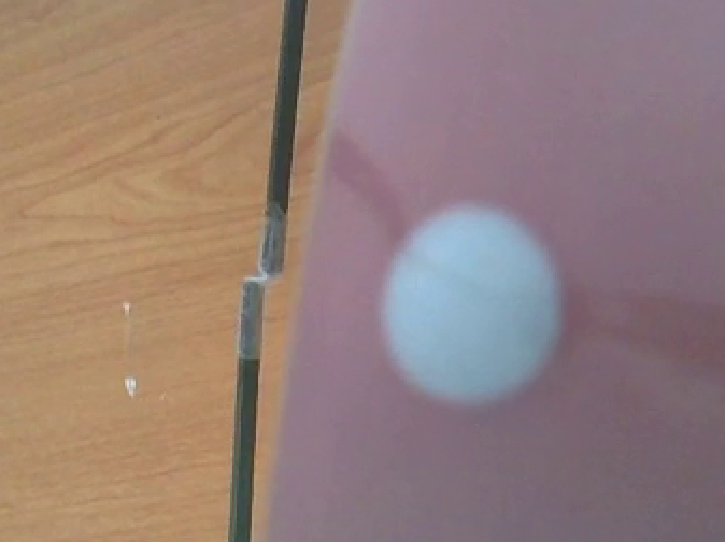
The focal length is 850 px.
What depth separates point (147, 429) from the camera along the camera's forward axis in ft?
1.205

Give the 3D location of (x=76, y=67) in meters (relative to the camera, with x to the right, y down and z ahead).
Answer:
(-0.131, -0.094, 0.401)

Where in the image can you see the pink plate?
[719, 194]

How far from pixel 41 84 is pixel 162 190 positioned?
8.7cm

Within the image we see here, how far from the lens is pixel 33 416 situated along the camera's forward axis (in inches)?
15.31

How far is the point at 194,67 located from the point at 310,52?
0.183ft

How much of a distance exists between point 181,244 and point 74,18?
0.125 metres

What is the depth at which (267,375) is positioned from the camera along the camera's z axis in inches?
13.63

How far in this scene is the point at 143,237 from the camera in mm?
378

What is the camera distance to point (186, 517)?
35.6 centimetres

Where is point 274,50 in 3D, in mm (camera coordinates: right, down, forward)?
(-37, -94, 365)

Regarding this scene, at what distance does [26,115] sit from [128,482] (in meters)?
0.178

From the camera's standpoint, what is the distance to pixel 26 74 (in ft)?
1.349

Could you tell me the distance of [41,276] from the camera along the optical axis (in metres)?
0.395

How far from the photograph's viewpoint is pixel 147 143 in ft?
1.256
